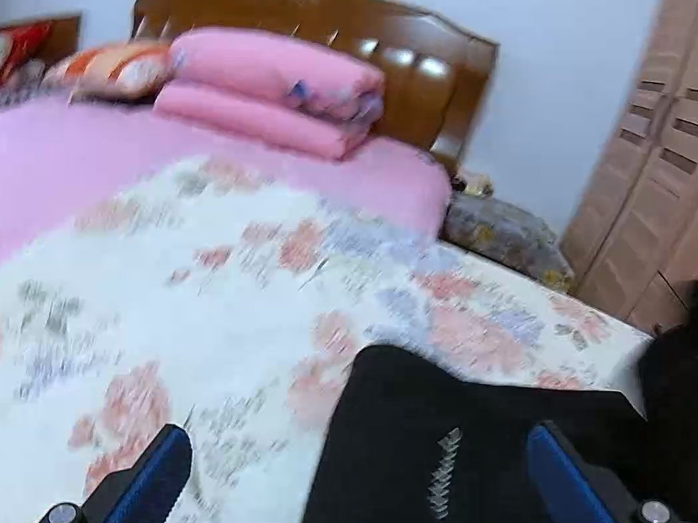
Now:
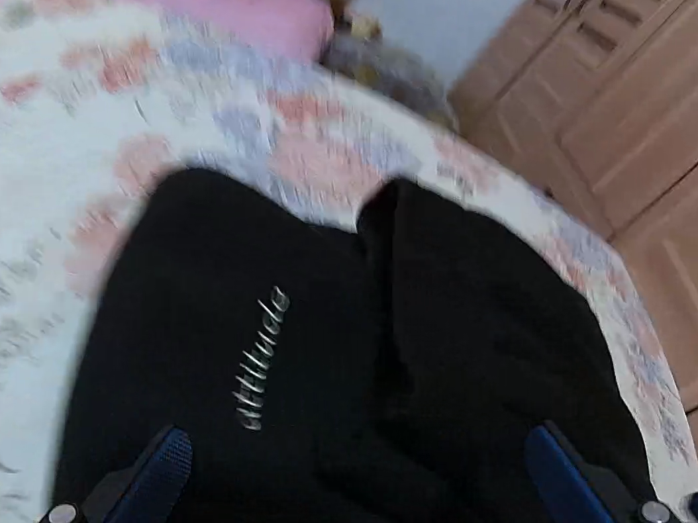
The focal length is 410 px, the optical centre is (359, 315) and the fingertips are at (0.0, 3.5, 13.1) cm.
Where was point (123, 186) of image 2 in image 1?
[320, 351]
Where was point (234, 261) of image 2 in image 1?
[419, 412]
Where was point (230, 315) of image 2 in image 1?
[420, 449]
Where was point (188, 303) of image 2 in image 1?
[390, 440]
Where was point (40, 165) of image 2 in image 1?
[248, 326]
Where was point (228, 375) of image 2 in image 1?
[422, 488]
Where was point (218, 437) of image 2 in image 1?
out of view
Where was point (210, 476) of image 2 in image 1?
out of view
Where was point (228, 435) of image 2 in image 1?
out of view
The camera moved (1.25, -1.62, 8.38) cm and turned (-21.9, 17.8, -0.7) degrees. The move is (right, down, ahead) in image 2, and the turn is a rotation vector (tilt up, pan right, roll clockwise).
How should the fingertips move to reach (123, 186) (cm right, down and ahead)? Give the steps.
Match in image 1: (320, 351)
Lens distortion: too large to triangulate
Estimated depth: about 20.6 cm
Right of the camera: about -14.1 cm
Down from the camera: about -7.7 cm
Offset = (right, down, depth) - fingertips = (-14.1, -7.7, 20.6) - (0.0, 3.5, 13.1) = (-14.1, -11.2, 7.5) cm
Would the fingertips close on that exact spot? no
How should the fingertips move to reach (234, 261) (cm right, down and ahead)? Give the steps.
Match in image 1: (419, 412)
Lens distortion: too large to triangulate
Estimated depth: about 18.5 cm
Right of the camera: about -5.8 cm
Down from the camera: about -2.6 cm
Offset = (right, down, depth) - fingertips = (-5.8, -2.6, 18.5) - (0.0, 3.5, 13.1) = (-5.8, -6.1, 5.4) cm
Would the fingertips close on that exact spot? no
